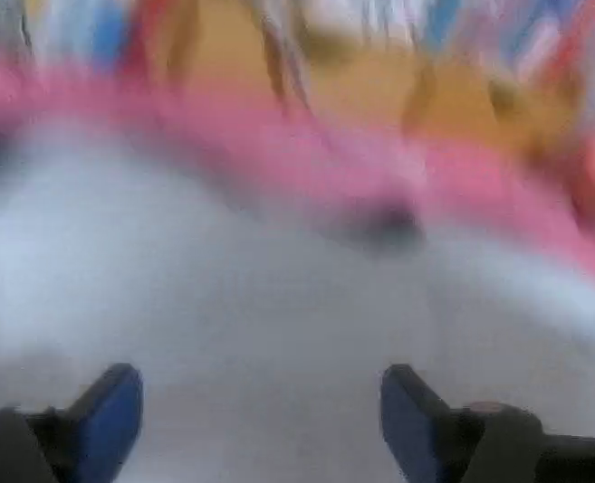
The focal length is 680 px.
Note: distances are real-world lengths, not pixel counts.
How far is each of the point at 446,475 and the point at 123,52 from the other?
0.464 m

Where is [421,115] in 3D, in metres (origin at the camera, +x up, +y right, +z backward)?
(0.118, 0.117, -0.623)

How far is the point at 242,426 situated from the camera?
0.780ft

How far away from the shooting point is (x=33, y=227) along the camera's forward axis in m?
0.278

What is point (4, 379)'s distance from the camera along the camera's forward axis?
0.689 ft

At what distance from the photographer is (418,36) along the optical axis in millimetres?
592

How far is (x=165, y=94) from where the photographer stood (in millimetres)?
487

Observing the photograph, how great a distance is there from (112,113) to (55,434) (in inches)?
14.50

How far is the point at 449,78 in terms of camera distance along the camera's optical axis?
61.4 cm

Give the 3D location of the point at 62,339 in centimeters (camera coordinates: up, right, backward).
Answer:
(-3.7, -8.6, -23.6)

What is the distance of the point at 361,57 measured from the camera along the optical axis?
22.07 inches

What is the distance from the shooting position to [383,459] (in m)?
0.254

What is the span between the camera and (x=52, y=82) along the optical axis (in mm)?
441

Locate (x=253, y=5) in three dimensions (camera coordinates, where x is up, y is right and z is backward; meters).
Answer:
(0.178, -0.033, -0.490)

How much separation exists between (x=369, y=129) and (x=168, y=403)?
0.414 metres
